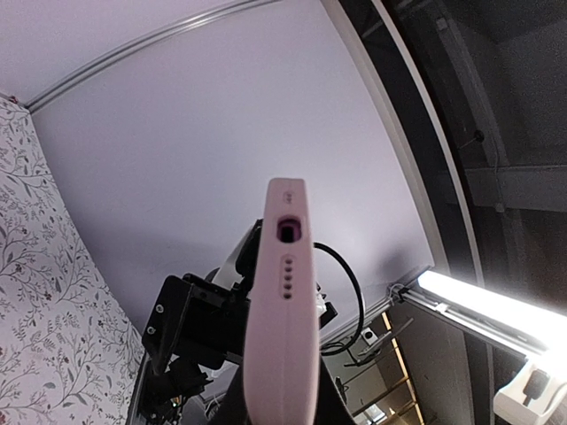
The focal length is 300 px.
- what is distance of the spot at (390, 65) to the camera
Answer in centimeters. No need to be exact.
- 236cm.
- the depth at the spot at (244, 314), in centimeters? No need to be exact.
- 24cm.
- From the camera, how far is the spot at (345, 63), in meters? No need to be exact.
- 0.85m.
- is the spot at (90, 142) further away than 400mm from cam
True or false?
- True.
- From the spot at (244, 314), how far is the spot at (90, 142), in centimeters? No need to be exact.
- 70cm.
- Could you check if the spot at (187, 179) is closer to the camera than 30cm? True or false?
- False.
